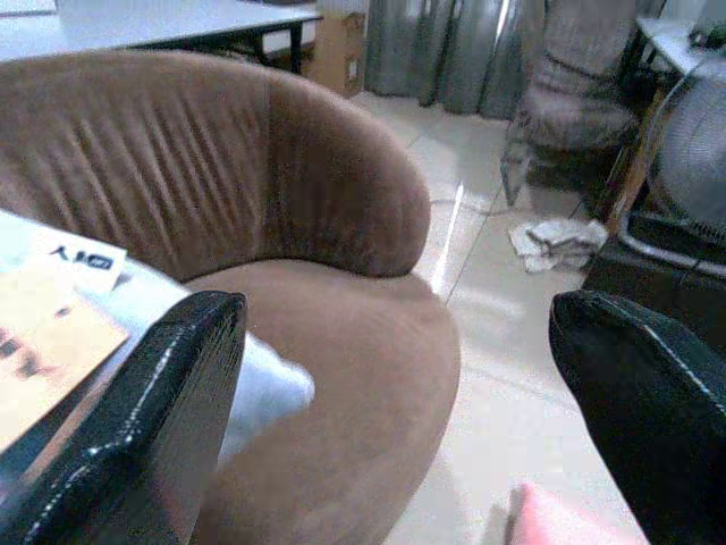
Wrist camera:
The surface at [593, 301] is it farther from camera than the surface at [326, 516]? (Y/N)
N.

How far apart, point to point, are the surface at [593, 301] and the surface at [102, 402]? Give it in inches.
3.3 inches.

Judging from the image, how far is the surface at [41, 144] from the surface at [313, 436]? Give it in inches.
21.7 inches.

